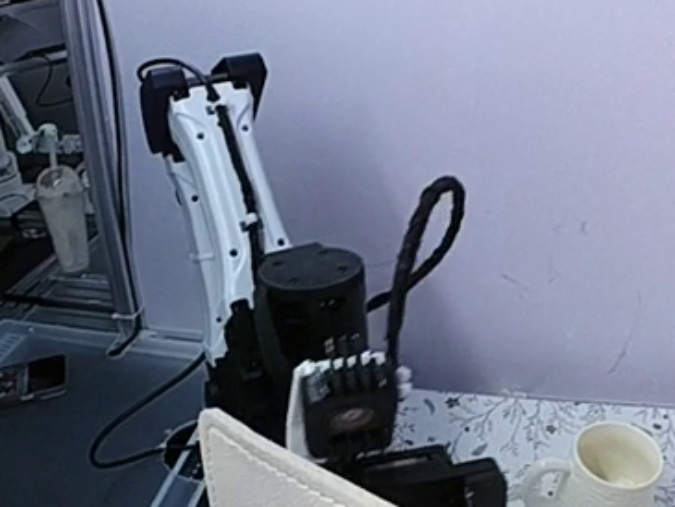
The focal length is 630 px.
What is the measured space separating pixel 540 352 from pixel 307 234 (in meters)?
0.334

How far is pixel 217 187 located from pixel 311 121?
0.967 ft

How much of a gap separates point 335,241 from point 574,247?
0.288 metres

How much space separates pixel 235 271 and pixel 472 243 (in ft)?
1.280

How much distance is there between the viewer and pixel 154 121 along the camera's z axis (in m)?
0.481

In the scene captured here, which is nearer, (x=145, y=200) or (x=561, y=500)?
(x=561, y=500)

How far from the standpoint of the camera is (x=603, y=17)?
592 mm

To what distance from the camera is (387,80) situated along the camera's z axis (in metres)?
0.672

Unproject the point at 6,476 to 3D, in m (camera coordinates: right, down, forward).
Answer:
(-0.366, 0.249, 0.604)

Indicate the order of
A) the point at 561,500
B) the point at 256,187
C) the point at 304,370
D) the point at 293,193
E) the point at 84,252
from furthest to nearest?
the point at 84,252, the point at 293,193, the point at 561,500, the point at 256,187, the point at 304,370

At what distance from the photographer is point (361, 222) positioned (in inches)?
29.63

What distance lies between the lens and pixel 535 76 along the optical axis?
0.637m

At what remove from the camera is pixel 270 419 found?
38.4 centimetres

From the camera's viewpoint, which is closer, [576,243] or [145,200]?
[576,243]

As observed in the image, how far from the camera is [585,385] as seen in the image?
783 mm

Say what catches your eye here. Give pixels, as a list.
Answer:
- cream mug [607, 482]

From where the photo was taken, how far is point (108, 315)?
918 mm

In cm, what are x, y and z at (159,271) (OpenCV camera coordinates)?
(-24.1, 2.3, 83.5)
